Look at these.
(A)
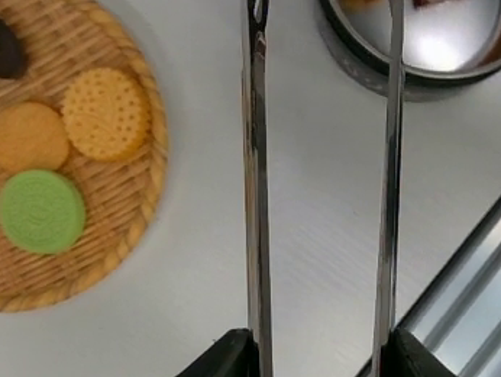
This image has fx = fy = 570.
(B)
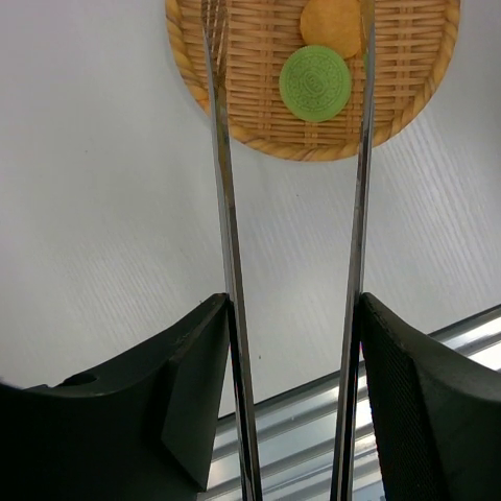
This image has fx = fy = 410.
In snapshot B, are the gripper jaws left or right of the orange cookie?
left
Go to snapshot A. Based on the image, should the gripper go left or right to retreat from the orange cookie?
right
